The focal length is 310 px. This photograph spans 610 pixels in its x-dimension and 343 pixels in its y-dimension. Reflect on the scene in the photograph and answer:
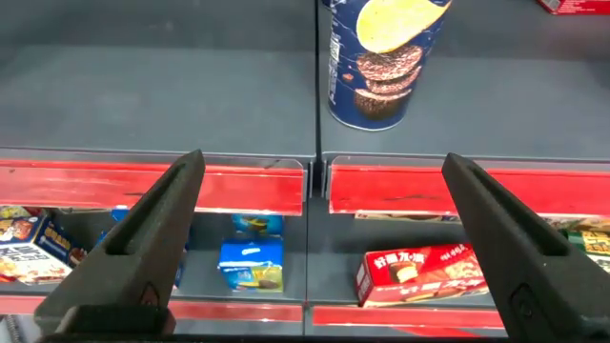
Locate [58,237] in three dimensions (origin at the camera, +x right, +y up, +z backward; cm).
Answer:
(-40.6, -10.7, -50.3)

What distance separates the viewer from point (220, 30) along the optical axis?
13.49 inches

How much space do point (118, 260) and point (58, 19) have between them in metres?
0.428

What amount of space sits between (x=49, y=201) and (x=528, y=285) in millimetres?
312

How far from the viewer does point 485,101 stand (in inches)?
11.21

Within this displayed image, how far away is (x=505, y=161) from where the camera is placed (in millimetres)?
244

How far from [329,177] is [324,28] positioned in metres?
0.199

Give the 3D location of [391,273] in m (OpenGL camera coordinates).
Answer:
(0.138, -0.163, -0.494)

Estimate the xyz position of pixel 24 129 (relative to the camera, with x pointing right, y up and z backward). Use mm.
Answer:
(-233, 36, -253)

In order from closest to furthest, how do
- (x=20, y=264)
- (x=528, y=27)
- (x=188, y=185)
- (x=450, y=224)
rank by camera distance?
(x=188, y=185)
(x=528, y=27)
(x=20, y=264)
(x=450, y=224)

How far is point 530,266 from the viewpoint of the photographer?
0.076m

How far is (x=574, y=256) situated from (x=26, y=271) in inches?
27.95

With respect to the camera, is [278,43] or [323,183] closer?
[323,183]

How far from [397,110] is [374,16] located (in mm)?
84

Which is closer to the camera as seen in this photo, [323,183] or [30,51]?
[323,183]

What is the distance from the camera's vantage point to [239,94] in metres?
0.282

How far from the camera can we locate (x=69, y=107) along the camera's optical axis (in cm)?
26.8

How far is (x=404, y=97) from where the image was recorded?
246 millimetres

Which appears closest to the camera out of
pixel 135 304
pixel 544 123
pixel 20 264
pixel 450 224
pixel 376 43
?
pixel 135 304

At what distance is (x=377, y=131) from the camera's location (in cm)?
26.2

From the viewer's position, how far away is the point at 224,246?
1.599 ft

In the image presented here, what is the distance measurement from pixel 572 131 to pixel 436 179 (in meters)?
0.134

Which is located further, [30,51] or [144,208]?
[30,51]
